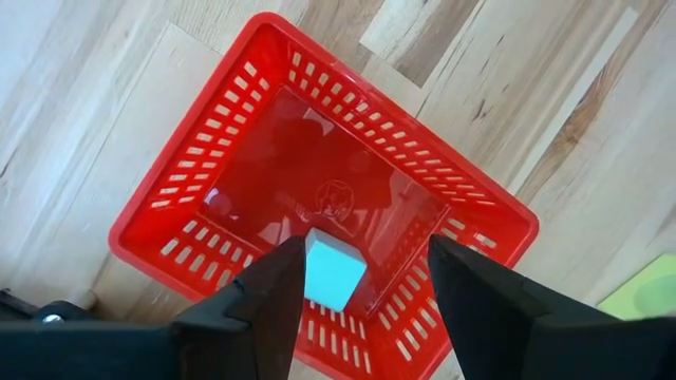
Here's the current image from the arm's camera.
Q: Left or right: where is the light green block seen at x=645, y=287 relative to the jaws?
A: right
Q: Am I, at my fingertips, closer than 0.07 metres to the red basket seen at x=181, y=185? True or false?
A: false
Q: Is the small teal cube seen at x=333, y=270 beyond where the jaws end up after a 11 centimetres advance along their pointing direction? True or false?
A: false
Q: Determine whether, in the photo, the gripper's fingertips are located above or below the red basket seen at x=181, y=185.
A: below
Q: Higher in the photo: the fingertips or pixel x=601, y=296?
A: the fingertips
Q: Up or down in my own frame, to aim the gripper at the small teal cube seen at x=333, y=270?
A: down
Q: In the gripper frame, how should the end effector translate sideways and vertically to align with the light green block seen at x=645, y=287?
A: right 207 millimetres and down 90 millimetres
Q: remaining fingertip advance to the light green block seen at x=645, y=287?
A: around 108 millimetres
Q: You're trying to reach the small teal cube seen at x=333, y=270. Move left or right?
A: left
